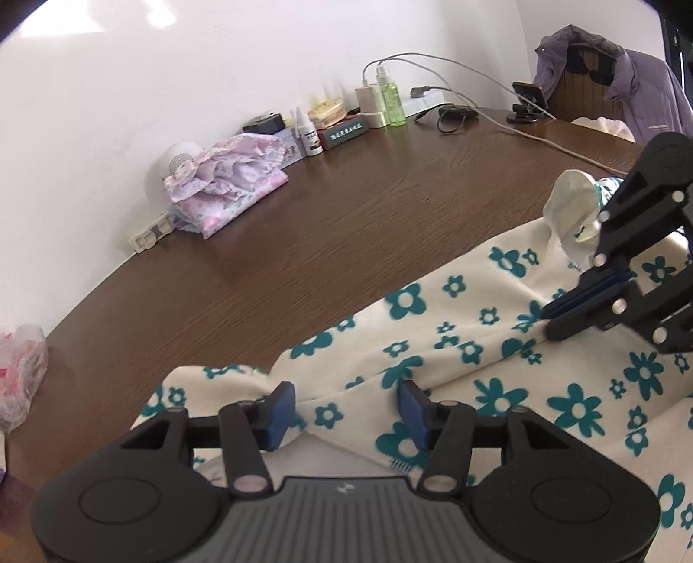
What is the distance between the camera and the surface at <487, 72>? 76.6 centimetres
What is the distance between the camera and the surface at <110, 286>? 43.7 centimetres
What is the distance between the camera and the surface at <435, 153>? 40.0 centimetres
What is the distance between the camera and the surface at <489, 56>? 73.7 centimetres
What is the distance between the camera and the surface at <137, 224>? 48.2 centimetres
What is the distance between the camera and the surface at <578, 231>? 19.7 centimetres
